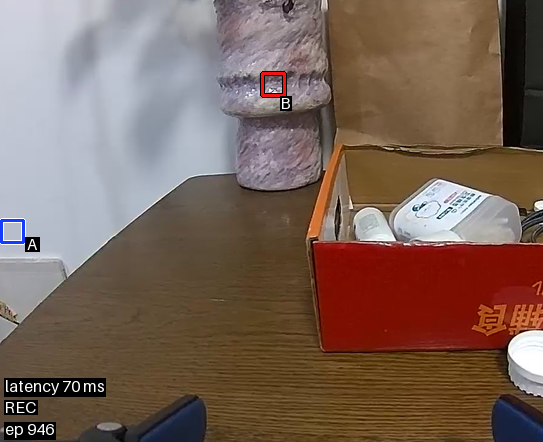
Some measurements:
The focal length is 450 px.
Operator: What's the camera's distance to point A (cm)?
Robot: 85.6
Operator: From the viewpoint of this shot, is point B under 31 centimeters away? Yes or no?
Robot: No.
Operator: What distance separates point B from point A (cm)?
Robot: 69.2
